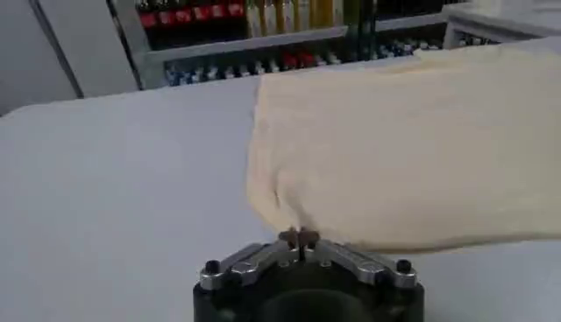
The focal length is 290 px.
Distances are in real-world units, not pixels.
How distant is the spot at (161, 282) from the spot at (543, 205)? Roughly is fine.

32 cm

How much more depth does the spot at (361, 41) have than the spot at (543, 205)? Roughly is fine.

98 cm

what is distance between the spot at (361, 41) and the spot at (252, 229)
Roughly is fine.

119 cm

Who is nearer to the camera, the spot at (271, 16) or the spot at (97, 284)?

the spot at (97, 284)

